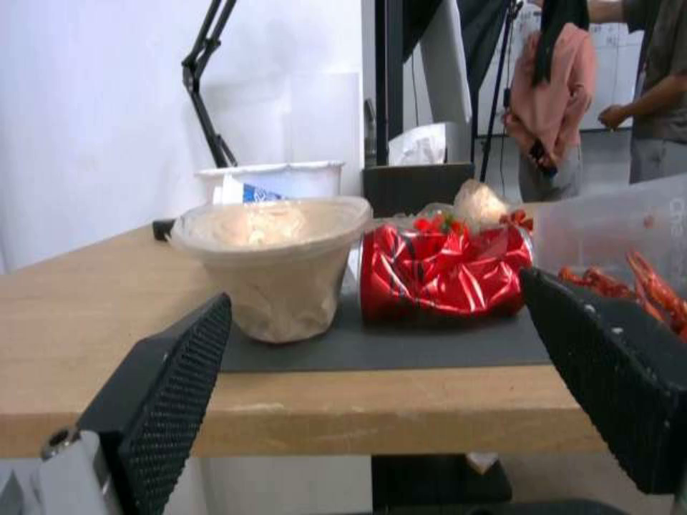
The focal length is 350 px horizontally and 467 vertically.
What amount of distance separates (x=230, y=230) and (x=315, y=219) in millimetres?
81

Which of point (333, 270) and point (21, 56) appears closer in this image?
point (333, 270)

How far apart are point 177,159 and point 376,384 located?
30.39 inches

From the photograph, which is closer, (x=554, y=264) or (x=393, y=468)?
(x=554, y=264)

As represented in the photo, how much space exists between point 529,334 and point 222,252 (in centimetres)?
20.4

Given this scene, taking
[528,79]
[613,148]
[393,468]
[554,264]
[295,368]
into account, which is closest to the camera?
[295,368]

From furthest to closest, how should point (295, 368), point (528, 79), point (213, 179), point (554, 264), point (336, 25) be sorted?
point (528, 79) → point (336, 25) → point (213, 179) → point (554, 264) → point (295, 368)

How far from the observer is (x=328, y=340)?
24.7 cm

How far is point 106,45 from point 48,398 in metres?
0.793

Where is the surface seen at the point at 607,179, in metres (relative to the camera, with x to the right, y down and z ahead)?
(2.093, -0.506, 2.808)

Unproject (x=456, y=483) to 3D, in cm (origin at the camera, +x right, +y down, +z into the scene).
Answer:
(32.8, 49.6, 105.3)

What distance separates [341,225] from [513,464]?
4.001 ft

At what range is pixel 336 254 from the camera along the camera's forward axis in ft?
0.703

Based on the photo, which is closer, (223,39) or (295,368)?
(295,368)

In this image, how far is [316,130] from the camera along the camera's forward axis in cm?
75.3

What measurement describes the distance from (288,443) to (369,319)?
0.099m

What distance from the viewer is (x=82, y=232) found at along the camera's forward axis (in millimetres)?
846

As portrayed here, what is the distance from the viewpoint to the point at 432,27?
4.316ft

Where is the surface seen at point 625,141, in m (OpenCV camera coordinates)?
(2.145, -0.707, 2.700)

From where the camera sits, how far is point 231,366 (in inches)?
8.69

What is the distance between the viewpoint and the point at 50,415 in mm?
189

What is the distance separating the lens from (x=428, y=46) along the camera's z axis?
1385mm

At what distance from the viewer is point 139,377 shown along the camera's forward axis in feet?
0.249
